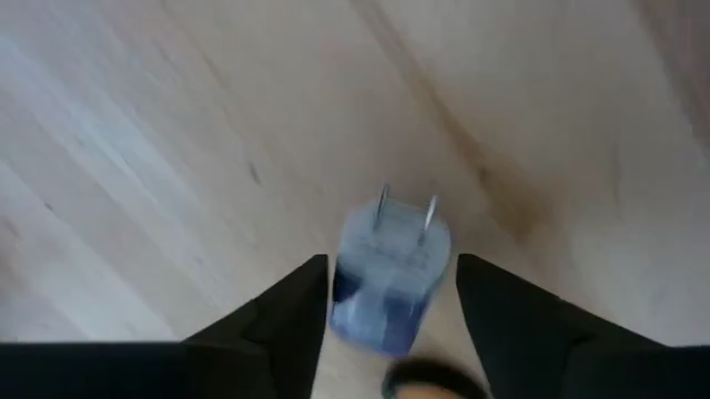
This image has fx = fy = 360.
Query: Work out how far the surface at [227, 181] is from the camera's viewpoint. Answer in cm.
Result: About 12.5 cm.
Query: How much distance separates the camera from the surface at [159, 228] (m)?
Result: About 0.154 m.
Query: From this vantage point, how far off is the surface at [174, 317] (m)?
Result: About 0.191 m.
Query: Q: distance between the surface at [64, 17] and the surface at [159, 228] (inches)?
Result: About 3.2 in.
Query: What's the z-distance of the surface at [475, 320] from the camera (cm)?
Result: About 9.3 cm.
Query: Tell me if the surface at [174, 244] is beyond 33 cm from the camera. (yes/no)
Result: No.
